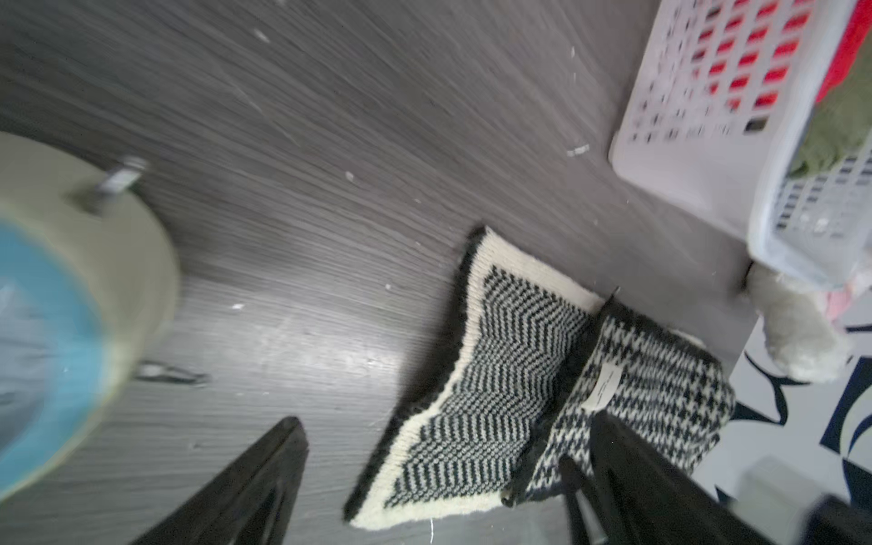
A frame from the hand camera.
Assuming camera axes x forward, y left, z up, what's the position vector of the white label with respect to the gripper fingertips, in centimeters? (18.7, -15.7, -4.4)
